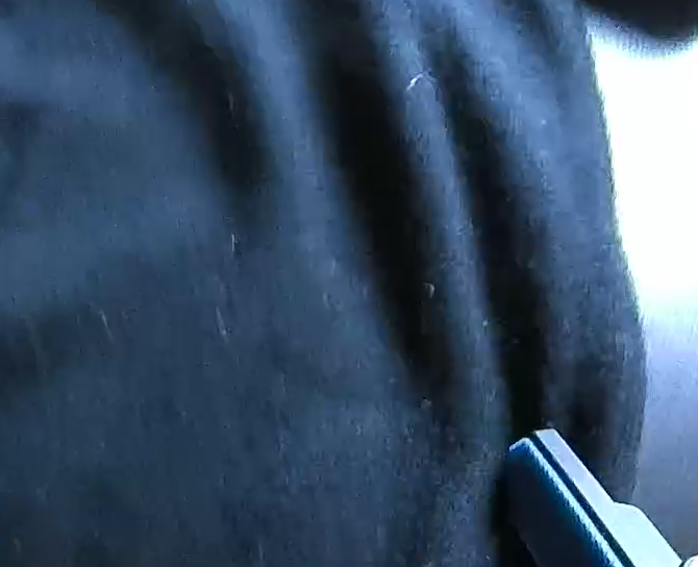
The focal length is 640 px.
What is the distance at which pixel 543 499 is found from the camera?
0.351ft

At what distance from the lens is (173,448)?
0.128 meters

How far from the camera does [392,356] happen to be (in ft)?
0.441

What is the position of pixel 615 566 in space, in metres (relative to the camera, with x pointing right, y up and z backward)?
(0.041, -0.042, -0.083)

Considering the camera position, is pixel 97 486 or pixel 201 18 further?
pixel 201 18

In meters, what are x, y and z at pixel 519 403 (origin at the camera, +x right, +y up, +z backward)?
(0.036, -0.025, -0.130)

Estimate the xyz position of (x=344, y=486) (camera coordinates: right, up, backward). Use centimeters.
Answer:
(0.0, -3.9, -12.1)

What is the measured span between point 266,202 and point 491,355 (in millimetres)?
63

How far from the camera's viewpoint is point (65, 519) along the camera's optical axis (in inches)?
4.75

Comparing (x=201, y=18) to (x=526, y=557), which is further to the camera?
(x=201, y=18)

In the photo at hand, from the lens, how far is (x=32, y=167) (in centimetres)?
16.3

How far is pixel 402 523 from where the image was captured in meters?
0.119

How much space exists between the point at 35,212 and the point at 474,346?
0.116 metres

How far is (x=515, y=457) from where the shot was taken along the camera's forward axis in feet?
0.390

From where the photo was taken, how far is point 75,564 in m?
0.116

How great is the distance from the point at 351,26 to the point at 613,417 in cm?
12.1

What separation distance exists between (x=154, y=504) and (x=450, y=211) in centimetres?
8.9

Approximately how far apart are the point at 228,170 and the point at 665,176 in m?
0.115

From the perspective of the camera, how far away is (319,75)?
0.168 m

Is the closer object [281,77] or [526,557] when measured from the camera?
[526,557]
